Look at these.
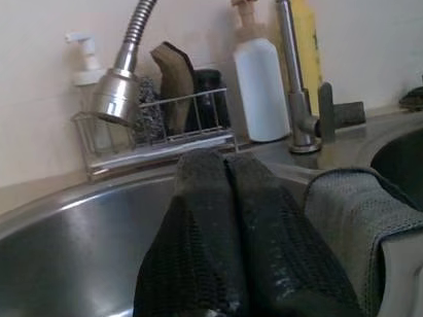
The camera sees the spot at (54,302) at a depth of 45 centimeters.
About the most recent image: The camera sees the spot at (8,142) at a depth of 57 centimeters.
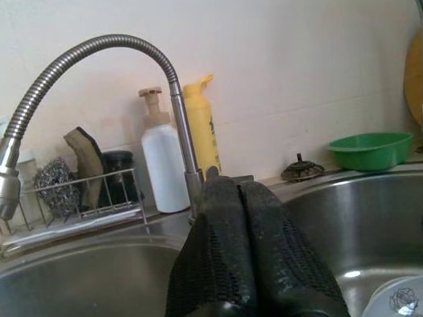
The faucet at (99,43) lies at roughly 34 centimeters from the camera.
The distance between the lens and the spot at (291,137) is 60 centimeters.
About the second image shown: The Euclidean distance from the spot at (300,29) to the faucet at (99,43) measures 38 centimeters.
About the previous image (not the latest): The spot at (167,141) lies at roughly 53 centimeters from the camera.
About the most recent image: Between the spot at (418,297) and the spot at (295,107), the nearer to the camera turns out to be the spot at (418,297).
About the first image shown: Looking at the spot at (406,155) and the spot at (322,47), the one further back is the spot at (322,47).
